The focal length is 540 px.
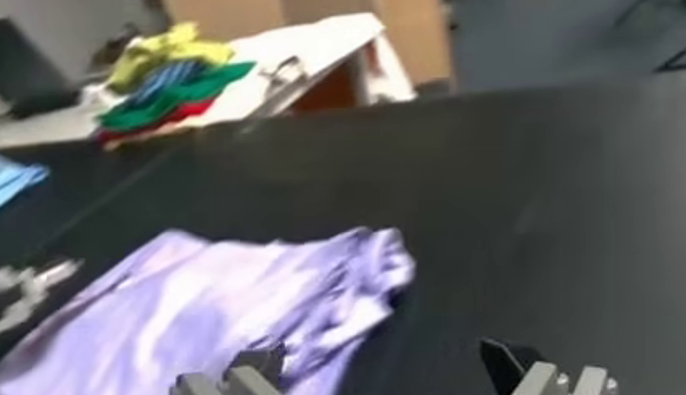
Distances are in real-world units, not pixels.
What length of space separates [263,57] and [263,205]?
714mm

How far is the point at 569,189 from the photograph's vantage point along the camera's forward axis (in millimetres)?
413

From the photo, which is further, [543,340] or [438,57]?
[438,57]

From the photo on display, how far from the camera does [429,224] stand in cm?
43.7

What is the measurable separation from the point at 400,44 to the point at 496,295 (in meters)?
2.42

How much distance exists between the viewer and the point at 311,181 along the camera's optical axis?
0.58m

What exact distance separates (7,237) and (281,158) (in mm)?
419

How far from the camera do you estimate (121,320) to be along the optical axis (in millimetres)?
387

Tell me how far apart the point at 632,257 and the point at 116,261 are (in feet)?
1.60

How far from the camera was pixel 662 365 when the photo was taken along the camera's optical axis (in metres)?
0.26

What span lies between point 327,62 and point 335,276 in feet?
2.82

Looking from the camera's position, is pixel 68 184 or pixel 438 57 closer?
pixel 68 184

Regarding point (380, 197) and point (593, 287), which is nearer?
point (593, 287)

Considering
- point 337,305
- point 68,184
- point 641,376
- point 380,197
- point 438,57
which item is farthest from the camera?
point 438,57

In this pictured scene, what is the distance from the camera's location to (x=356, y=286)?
363 mm

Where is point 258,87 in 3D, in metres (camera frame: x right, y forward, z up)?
(-0.160, 1.038, 0.208)

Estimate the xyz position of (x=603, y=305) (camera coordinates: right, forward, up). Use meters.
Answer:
(0.152, 0.304, -0.063)

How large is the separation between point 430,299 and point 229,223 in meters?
0.28

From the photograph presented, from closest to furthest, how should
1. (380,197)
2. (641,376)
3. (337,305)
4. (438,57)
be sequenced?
(641,376), (337,305), (380,197), (438,57)

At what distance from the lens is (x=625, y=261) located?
32.7 cm

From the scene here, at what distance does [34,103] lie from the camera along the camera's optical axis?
150.8 cm

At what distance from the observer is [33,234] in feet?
2.42

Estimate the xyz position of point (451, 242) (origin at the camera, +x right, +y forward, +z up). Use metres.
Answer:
(0.083, 0.404, -0.035)
